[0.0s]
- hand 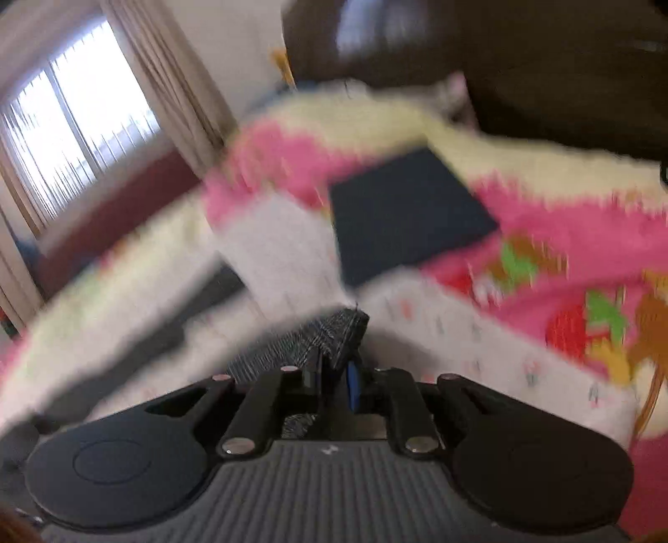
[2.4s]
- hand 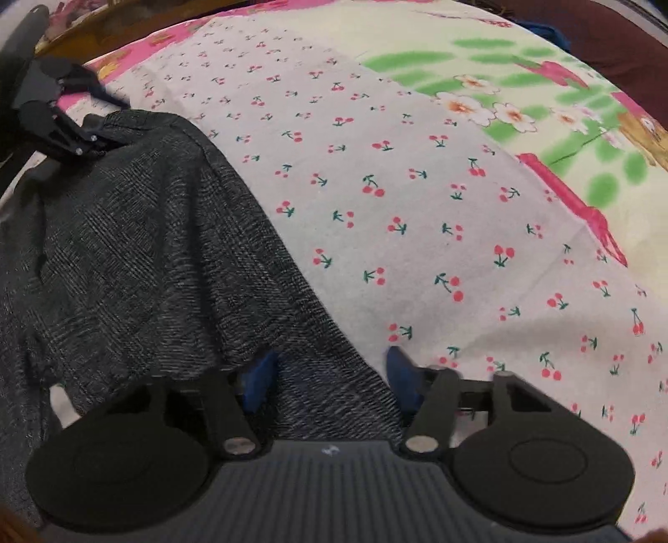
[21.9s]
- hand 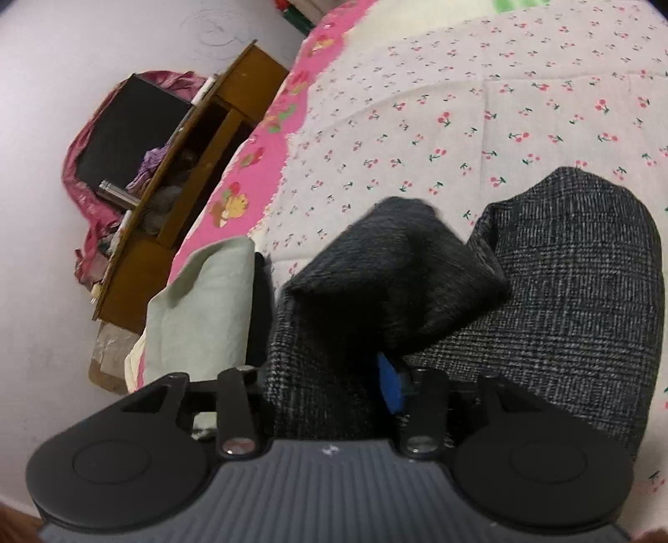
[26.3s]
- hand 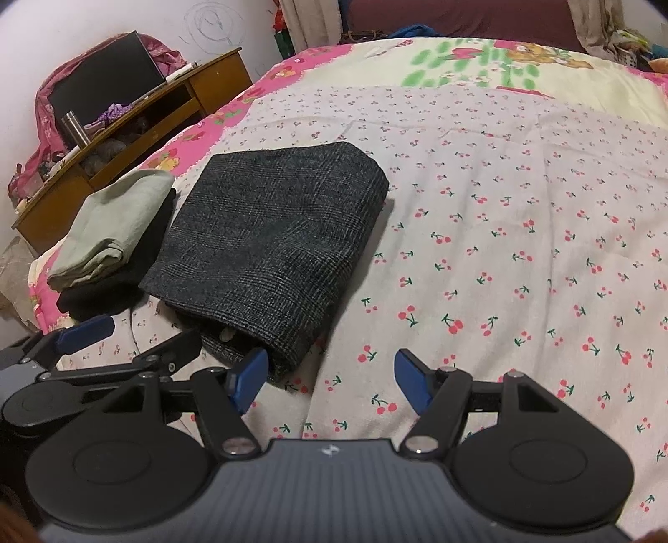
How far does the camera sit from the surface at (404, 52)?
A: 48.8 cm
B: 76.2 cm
B: 76.2 cm

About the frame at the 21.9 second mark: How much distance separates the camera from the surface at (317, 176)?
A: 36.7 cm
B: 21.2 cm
A: 36.7 cm

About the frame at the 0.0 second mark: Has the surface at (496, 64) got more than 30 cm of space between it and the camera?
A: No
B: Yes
B: Yes

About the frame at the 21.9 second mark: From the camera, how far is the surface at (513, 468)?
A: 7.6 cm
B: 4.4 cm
B: 4.4 cm

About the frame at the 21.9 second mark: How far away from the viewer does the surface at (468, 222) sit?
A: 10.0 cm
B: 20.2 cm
B: 20.2 cm

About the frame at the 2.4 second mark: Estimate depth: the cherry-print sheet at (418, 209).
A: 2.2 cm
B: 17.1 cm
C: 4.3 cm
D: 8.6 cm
B: 17.1 cm

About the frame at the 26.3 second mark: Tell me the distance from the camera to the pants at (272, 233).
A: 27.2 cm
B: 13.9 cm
A: 27.2 cm

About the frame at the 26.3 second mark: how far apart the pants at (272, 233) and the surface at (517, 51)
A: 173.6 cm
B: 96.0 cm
B: 96.0 cm

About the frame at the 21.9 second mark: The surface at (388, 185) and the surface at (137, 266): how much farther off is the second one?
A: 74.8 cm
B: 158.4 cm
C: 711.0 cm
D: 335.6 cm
A: 74.8 cm

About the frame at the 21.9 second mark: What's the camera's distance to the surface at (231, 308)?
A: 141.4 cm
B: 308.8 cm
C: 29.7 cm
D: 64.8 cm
C: 29.7 cm

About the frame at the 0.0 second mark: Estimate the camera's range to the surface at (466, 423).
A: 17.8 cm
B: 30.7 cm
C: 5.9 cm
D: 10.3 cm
C: 5.9 cm

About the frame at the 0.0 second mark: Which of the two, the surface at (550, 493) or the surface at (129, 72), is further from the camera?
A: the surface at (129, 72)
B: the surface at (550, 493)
A: the surface at (129, 72)

